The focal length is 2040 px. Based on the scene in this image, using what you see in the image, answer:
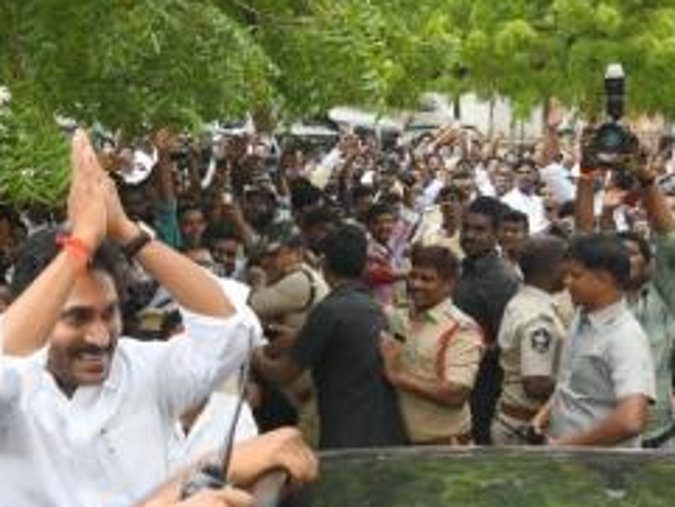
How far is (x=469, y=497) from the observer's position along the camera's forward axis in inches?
118

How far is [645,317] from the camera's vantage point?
8.40m

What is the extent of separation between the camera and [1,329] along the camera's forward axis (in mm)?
4200

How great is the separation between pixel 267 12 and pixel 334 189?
9654 millimetres

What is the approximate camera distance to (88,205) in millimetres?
4308

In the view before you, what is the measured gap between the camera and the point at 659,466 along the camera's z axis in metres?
3.24

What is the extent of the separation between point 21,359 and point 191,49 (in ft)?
11.6

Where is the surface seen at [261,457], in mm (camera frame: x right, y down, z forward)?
(-116, 308, 3065)

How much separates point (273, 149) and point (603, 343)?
916 inches

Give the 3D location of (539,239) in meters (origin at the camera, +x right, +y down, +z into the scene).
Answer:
(0.76, -0.05, 7.86)

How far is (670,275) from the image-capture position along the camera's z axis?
8.36m

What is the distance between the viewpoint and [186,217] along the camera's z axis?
50.1 ft

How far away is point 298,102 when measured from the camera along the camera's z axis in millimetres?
12578

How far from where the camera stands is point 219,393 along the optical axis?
6142mm

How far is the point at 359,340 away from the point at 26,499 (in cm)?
306

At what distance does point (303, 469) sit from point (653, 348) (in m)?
5.24

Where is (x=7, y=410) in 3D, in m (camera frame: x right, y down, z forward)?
(-0.71, 0.34, 4.33)
